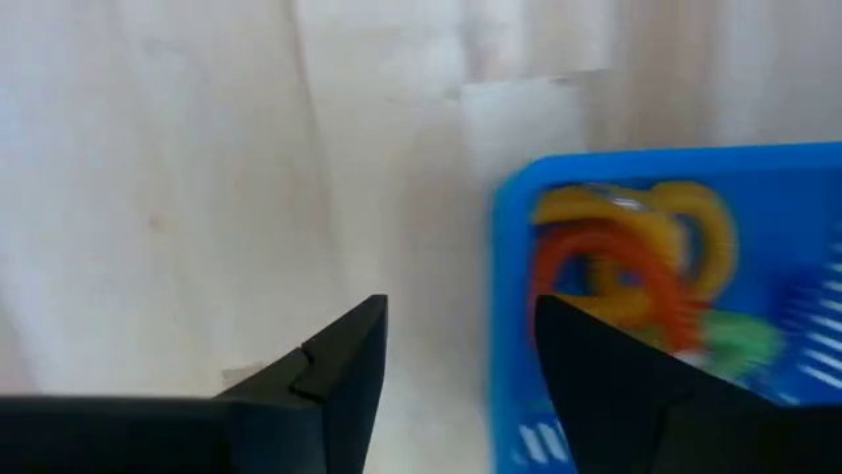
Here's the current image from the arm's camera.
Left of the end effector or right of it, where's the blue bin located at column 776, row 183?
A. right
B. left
A.
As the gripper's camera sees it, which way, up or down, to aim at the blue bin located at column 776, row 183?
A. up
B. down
A.
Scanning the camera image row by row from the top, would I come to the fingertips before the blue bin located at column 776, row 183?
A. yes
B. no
B.
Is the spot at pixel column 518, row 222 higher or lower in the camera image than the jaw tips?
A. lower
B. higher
B.
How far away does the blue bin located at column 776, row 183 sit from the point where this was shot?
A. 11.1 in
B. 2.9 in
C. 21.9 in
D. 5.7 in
D.
